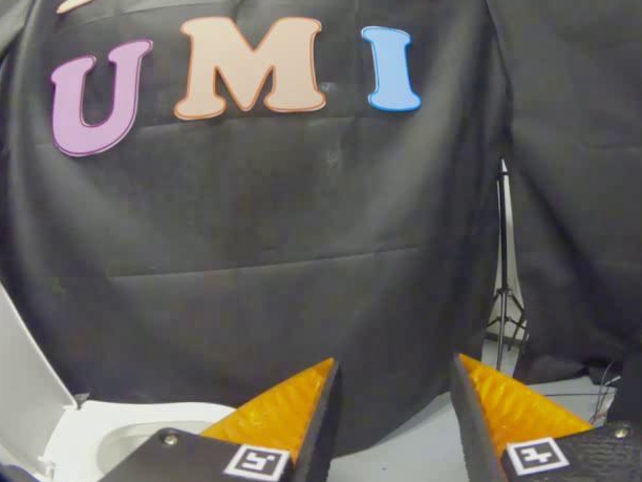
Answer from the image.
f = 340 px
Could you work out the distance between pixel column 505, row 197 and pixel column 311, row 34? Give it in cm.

83.5 centimetres

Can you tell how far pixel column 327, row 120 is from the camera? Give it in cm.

83.1 centimetres

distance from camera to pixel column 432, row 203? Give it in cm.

88.5 centimetres

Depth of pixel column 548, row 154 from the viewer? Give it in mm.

822 millimetres

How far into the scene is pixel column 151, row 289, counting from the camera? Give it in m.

0.792 metres

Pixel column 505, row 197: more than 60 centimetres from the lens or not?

Yes

